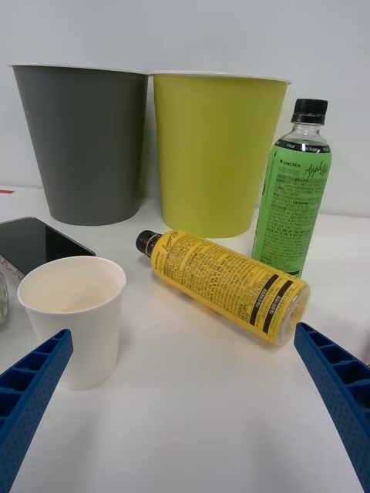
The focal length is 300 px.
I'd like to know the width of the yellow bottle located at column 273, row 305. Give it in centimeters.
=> 6.0 cm
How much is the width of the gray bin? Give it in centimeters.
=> 16.4 cm
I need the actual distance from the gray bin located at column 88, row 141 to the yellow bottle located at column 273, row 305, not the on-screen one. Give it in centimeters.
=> 33.9 cm
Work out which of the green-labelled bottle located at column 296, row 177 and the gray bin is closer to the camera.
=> the green-labelled bottle
